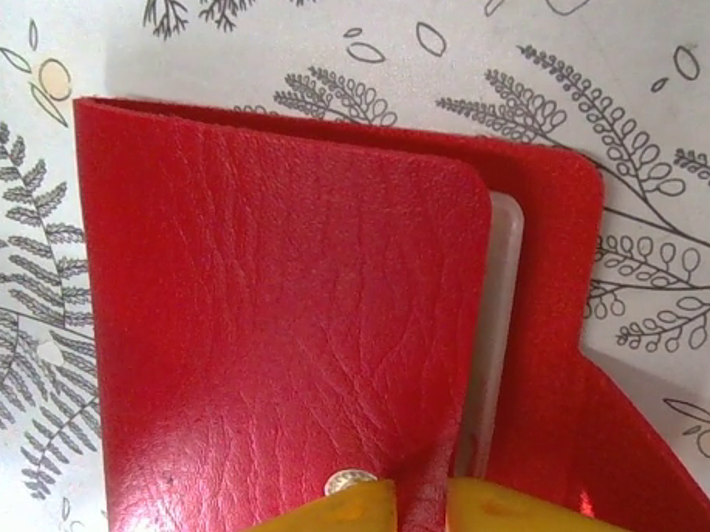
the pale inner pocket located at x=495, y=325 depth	83 mm.
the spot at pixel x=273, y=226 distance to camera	87 mm.
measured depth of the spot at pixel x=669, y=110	76 mm.
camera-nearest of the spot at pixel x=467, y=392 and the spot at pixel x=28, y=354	The spot at pixel x=467, y=392.
